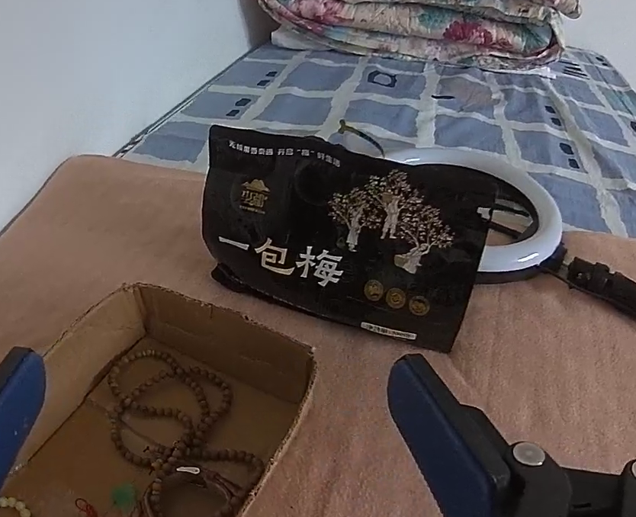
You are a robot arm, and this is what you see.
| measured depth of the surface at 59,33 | 50.5 cm. |
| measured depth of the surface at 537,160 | 67.2 cm. |
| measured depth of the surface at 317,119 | 74.0 cm. |
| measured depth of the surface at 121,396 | 32.6 cm. |
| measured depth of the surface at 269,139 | 36.2 cm. |
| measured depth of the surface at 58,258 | 45.7 cm. |
